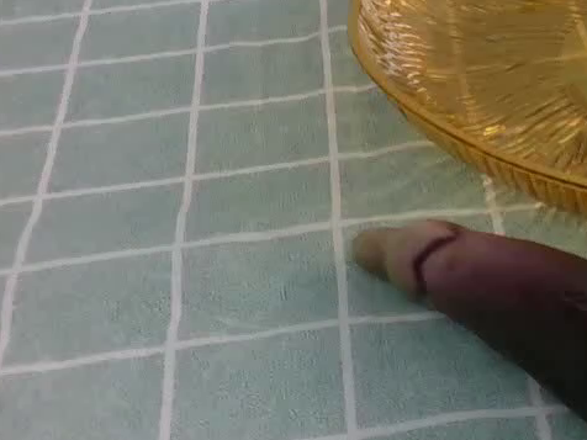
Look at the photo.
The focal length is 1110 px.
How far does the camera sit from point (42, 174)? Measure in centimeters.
38.4
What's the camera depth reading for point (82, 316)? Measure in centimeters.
32.7
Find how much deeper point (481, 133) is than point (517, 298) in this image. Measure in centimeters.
9.5
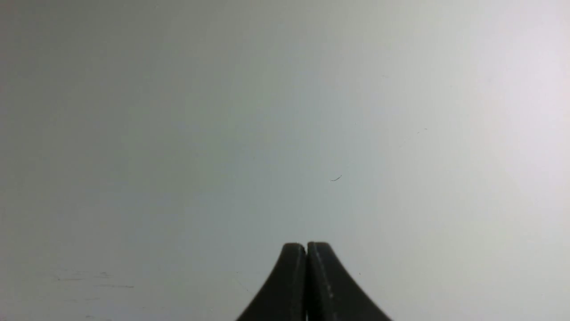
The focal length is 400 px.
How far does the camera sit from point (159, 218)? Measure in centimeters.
34.9
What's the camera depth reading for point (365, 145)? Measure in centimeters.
36.1
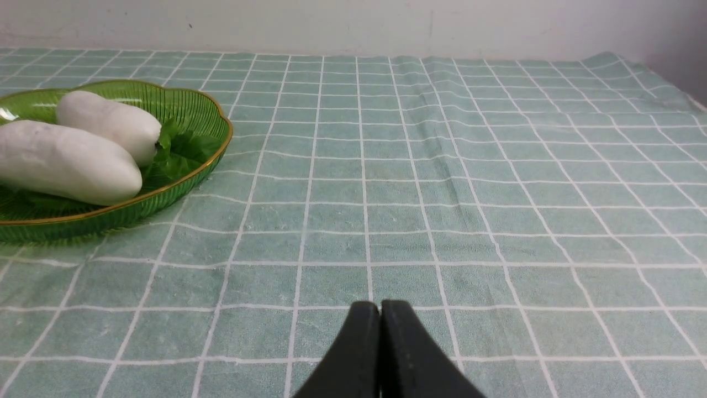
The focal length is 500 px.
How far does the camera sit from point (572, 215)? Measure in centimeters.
41.6
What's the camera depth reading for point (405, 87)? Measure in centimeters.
64.1
